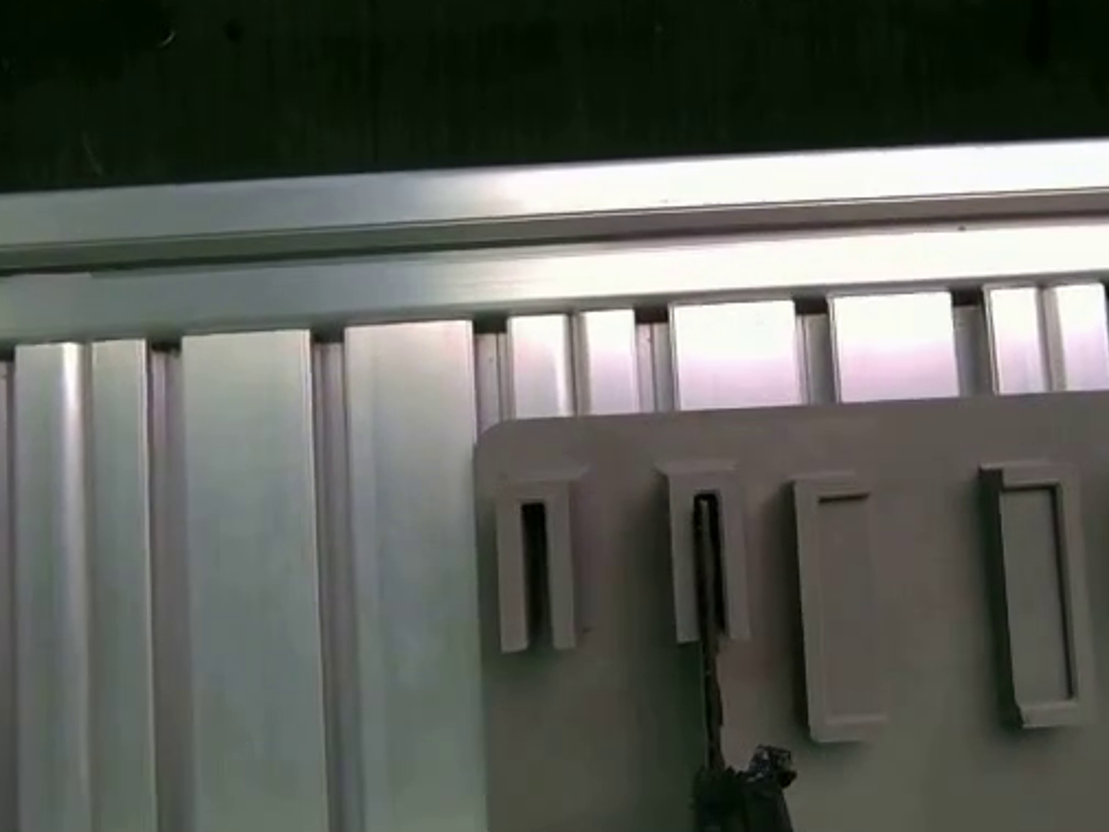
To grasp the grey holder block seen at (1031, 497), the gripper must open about 0.020 metres.
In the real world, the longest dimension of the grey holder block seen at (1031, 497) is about 0.059 metres.
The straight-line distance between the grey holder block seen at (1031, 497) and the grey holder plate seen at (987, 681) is 0.045 metres.
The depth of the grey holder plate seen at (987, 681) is 0.204 metres.
